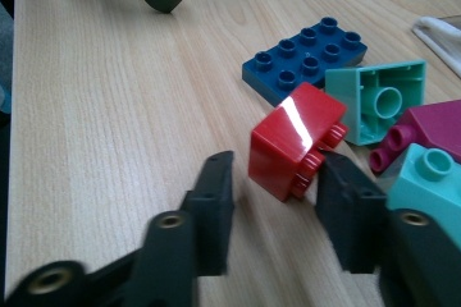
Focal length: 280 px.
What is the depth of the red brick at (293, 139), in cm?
8.1
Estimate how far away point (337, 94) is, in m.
0.127
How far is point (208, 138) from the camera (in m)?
0.126
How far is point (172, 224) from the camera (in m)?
0.064
